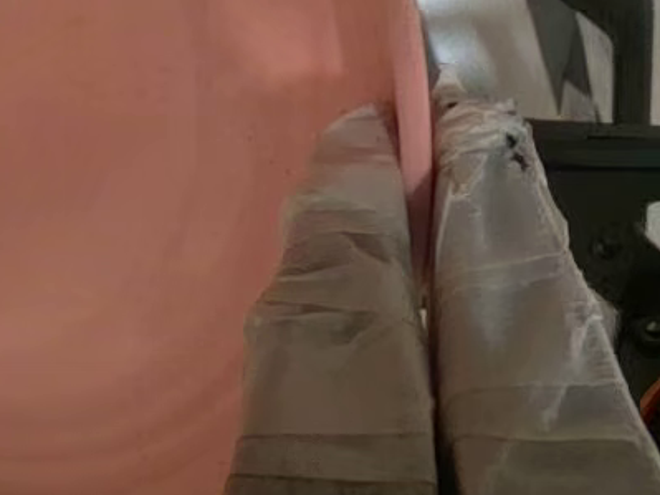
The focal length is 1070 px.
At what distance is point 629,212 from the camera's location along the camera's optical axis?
26.3 centimetres

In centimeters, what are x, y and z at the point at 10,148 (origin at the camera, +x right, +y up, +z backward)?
(-6.0, 1.9, -20.0)

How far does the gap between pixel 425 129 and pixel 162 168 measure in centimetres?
6.9

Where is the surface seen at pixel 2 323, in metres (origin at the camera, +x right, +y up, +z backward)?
(-0.064, -0.015, -0.208)

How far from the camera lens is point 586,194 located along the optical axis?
0.27 m

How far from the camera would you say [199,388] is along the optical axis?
0.19 metres

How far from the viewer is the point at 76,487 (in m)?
0.20

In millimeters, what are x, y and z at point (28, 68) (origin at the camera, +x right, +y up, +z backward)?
(-54, 33, -192)

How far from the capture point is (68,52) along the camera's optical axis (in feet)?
0.61

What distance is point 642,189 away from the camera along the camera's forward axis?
25.7 centimetres

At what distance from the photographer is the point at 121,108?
18.6 cm

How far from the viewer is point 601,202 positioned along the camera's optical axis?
10.37 inches

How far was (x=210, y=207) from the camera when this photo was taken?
183 mm
